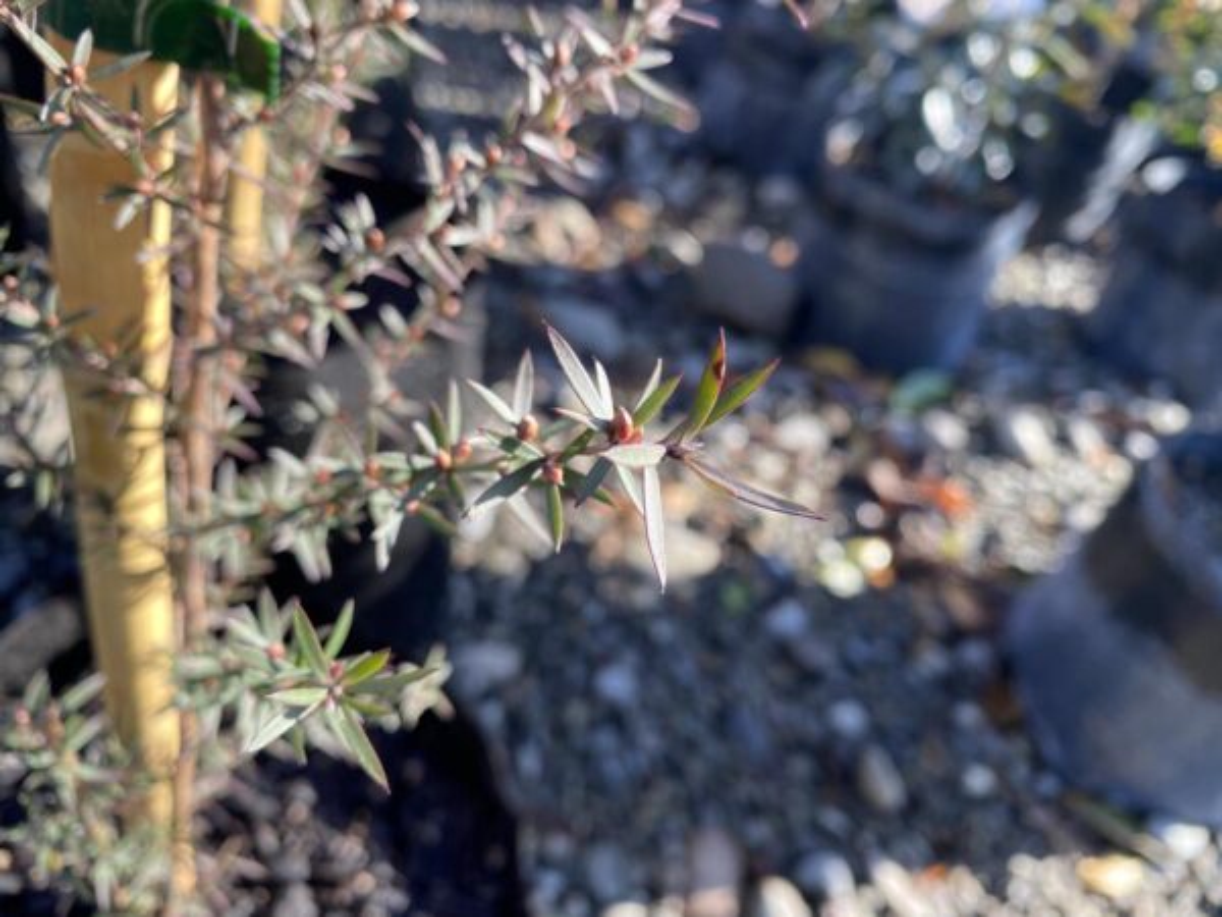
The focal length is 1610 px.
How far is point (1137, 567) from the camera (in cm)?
52.8
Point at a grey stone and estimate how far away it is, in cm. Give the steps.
Location: (744, 290)
Edge pixels: (697, 265), (793, 314)
Span in the image = sqrt((793 - 697)^2 + (314 - 265)^2) = 108 px
Actual span ≈ 5.0 cm
Distance = focal length * actual span / span in the image = 1610 * 5.0 / 108 = 74.5 cm
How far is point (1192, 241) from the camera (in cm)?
77.4
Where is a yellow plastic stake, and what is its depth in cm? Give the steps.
Location: (125, 422)
Edge pixels: (100, 56), (143, 820)
Span in the image = sqrt((143 - 100)^2 + (820 - 56)^2) = 765 px
Actual span ≈ 15.0 cm
Distance = focal length * actual span / span in the image = 1610 * 15.0 / 765 = 31.6 cm
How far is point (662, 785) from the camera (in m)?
0.512
